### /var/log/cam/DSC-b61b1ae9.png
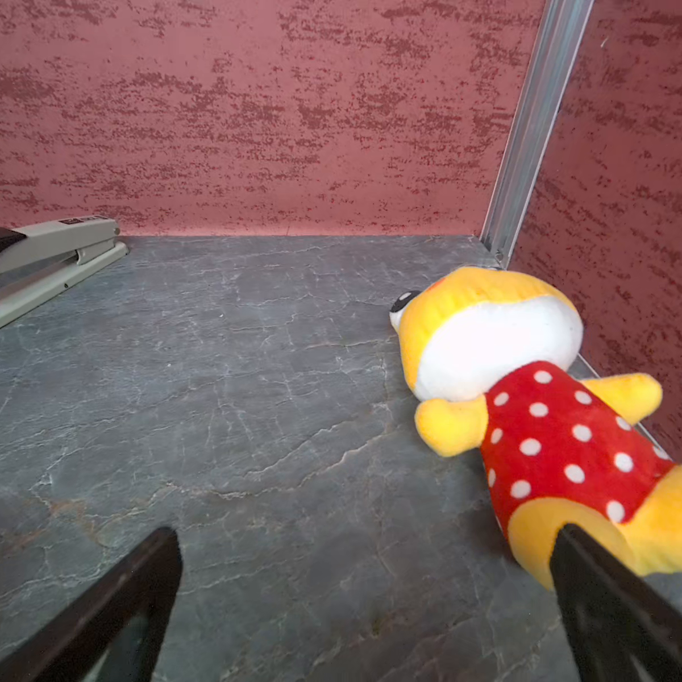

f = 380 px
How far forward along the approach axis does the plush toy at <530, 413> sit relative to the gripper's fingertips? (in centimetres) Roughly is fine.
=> 9 centimetres
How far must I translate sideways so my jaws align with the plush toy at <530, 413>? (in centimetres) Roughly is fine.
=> Right by 8 centimetres
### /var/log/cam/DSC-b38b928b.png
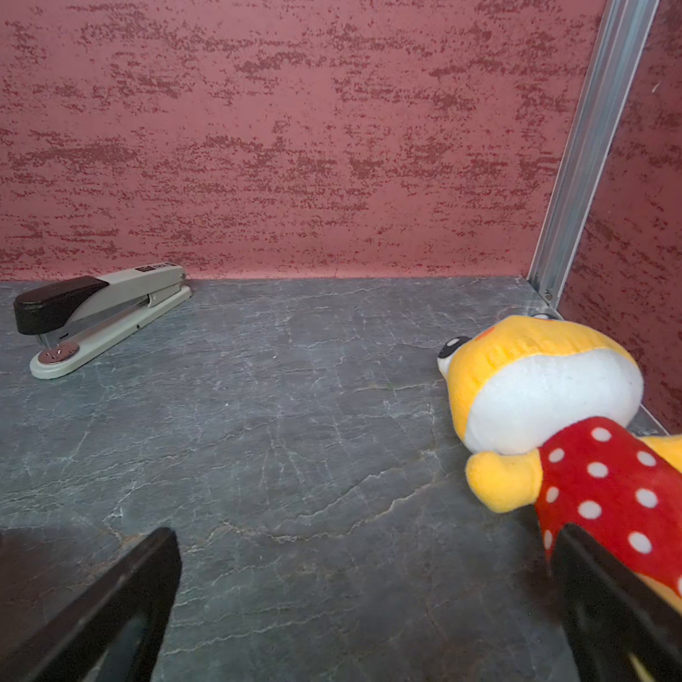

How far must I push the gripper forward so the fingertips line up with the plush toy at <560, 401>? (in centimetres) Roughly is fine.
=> 11 centimetres
